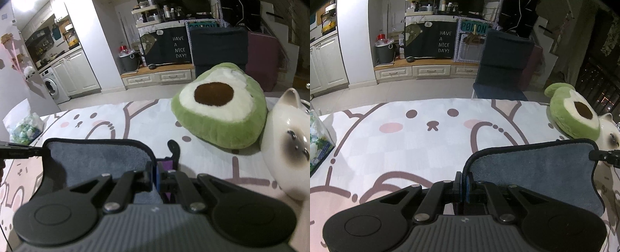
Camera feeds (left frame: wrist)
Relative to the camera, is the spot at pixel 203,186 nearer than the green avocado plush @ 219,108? Yes.
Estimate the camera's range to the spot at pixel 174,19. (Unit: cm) ~130.8 cm.
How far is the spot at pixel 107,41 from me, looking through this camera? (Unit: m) ~1.563 m.
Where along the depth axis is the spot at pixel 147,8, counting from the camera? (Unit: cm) ~125.7 cm.
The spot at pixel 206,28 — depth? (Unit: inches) ~26.0 in.
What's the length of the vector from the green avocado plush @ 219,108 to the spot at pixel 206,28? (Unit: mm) ~785 mm.
